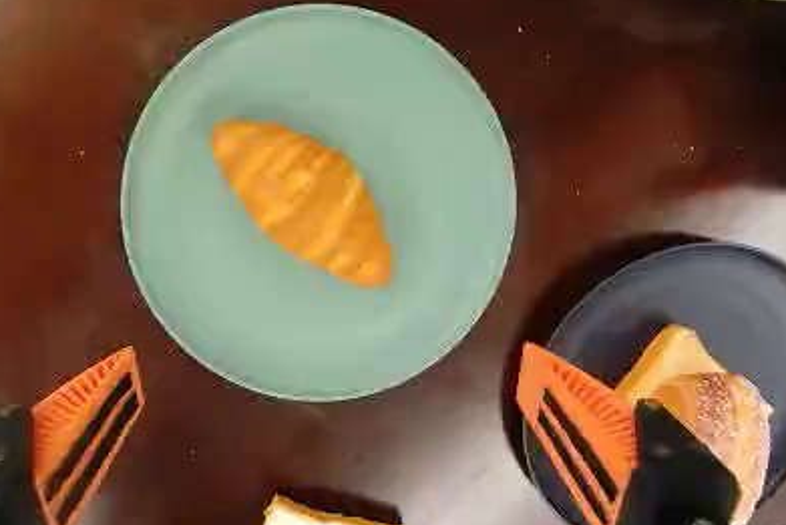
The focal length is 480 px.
Input: Which would need a smaller patch of clear table to be put down, the golden-brown croissant or the green plate at pixel x=441, y=284?
Output: the golden-brown croissant
Input: Rotating the picture 90 degrees counterclockwise, which would sit farther right, the round bun or the golden-brown croissant?
Output: the round bun
Input: Is the statement that the green plate at pixel x=441, y=284 outsizes the golden-brown croissant in real life untrue?
Output: no
Input: Swinging the camera to the left, is the round bun lost from view later or earlier than the middle of the current shot?
Output: earlier
Input: If I nudge the round bun closer to the golden-brown croissant, which way does it travel in the photo, left or right?
Output: left
